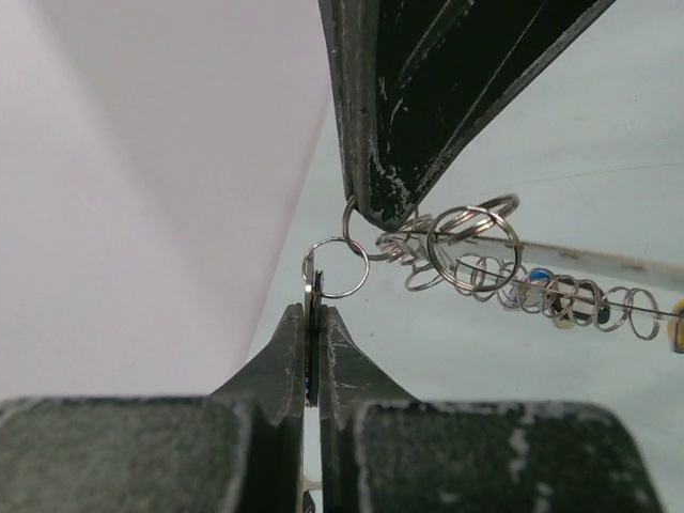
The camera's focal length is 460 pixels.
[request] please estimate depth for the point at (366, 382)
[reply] 8.5cm
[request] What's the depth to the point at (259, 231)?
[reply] 75.7cm
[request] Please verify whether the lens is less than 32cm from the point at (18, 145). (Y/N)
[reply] N
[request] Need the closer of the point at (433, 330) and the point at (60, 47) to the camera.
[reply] the point at (433, 330)
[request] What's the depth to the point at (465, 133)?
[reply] 11.4cm
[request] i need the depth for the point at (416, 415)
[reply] 3.4cm
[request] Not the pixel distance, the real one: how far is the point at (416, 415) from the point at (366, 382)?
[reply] 5.2cm
